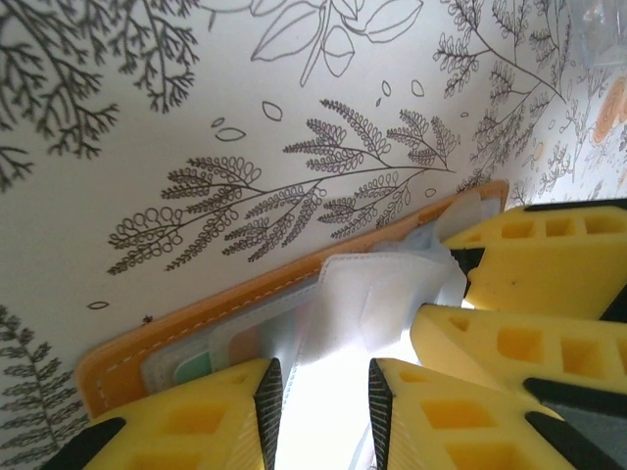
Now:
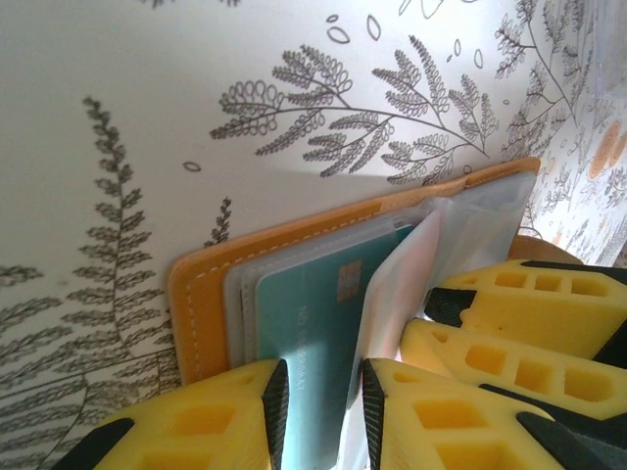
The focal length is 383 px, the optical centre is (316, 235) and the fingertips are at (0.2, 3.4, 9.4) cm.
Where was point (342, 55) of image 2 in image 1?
[240, 150]
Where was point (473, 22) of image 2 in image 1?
[400, 57]
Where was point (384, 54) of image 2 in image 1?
[293, 129]
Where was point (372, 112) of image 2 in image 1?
[294, 185]
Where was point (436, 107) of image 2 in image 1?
[374, 152]
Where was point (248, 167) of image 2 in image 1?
[161, 284]
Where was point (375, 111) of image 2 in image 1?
[297, 183]
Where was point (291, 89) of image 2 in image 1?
[189, 202]
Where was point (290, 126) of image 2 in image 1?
[199, 233]
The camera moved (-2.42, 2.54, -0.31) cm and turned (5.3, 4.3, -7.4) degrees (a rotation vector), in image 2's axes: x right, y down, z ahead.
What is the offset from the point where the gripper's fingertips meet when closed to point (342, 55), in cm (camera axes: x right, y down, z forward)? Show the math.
Same point in image 1: (240, 150)
Lens distortion: small
With the camera's turn undone = (240, 150) rotated by (-5.3, -4.3, 7.4) degrees = (221, 174)
Shift in x = 221 − 342 = -121 px
Pixels from centre = 221 − 316 = -95 px
Depth = (focal length × move right − pixels from centre × move ahead) ÷ shift = (383 × (-2.42) − (-95) × (-0.31)) ÷ (-121) = (-926.86 − 29.45) ÷ (-121) = -956.31 ÷ (-121) = 7.9 cm
Right of the camera = (x − centre x) × depth ÷ focal length = (342 − 316) × 7.9 ÷ 383 = 0.5 cm
Down from the camera = (y − centre y) × depth ÷ focal length = (55 − 235) × 7.9 ÷ 383 = -3.7 cm
Offset = (right, down, depth) − fingertips = (0.5, -3.7, 7.9) − (0.2, 3.4, 9.4) = (0.3, -7.1, -1.5) cm
Would closing now pinch that exact spot? no
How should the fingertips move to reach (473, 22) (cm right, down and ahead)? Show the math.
Same point in image 1: (400, 57)
Lens distortion: small
With the camera's turn undone = (400, 57) rotated by (-5.3, -4.3, 7.4) degrees = (387, 110)
Shift in y = 110 − 22 = 88 px
Pixels from centre = 110 − 235 = -125 px
Depth = (focal length × move down − pixels from centre × move ahead) ÷ shift = (383 × 2.54 − (-125) × (-0.31)) ÷ 88 = (972.82 − 38.75) ÷ 88 = 934.07 ÷ 88 = 10.6 cm
Right of the camera = (x − centre x) × depth ÷ focal length = (473 − 316) × 10.6 ÷ 383 = 4.3 cm
Down from the camera = (y − centre y) × depth ÷ focal length = (22 − 235) × 10.6 ÷ 383 = -5.9 cm
Offset = (right, down, depth) − fingertips = (4.3, -5.9, 10.6) − (0.2, 3.4, 9.4) = (4.1, -9.3, 1.2) cm
Would closing now pinch that exact spot? no
